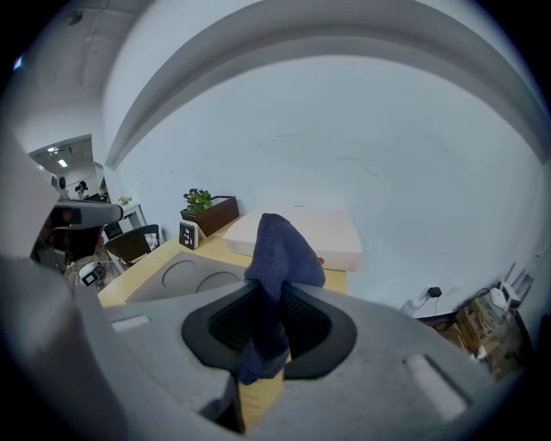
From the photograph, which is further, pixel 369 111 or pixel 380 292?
pixel 380 292

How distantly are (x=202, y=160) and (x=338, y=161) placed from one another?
1.922 feet

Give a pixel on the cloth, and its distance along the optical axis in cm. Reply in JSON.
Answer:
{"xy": [280, 253], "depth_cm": 10.1}

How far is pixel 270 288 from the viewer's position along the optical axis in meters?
0.093

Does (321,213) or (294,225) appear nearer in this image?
(294,225)

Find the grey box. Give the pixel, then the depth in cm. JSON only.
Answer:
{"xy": [194, 276], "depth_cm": 22.0}

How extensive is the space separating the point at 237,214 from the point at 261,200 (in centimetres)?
13.8

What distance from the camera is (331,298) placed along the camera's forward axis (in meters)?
0.070

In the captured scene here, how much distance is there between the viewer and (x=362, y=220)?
405 mm

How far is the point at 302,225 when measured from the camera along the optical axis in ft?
1.094

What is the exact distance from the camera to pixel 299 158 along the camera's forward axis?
40.8 cm

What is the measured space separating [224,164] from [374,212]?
24.24 inches

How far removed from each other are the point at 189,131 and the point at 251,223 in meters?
0.591

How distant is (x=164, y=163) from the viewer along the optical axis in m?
0.678

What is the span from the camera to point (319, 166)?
394 mm

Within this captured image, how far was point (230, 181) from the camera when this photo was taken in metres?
0.544

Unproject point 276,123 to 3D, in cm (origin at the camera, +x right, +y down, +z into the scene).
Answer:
(1.5, -31.9, 38.4)

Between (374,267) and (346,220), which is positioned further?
(374,267)

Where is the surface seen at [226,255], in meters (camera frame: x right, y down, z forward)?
(-0.128, 0.107, 0.347)
